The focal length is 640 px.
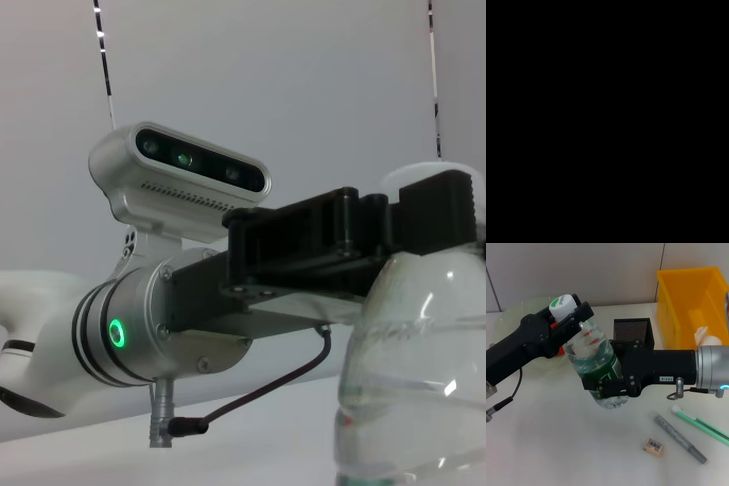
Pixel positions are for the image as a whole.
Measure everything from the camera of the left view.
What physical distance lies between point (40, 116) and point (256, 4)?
0.917ft

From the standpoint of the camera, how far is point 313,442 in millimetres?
662

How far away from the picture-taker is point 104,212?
2.511 feet

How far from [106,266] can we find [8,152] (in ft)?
0.550

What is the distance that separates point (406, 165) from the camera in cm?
82.6

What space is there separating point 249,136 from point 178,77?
10.7 cm

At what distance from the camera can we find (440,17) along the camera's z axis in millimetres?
786

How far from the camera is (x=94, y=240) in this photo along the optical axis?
766 millimetres

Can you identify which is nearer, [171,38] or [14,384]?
[14,384]

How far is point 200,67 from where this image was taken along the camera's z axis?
2.500ft

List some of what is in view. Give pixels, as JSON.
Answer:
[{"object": "bottle", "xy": [449, 399]}]

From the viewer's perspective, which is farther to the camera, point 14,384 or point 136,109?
point 136,109

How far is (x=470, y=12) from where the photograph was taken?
0.720m

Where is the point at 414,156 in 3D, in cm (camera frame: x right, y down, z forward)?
(22.3, -11.3, 82.7)

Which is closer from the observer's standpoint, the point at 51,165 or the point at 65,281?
the point at 65,281

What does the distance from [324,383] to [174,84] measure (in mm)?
416

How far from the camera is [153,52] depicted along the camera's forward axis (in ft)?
2.461

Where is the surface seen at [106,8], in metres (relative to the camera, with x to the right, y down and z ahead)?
(-0.152, -0.263, 0.732)
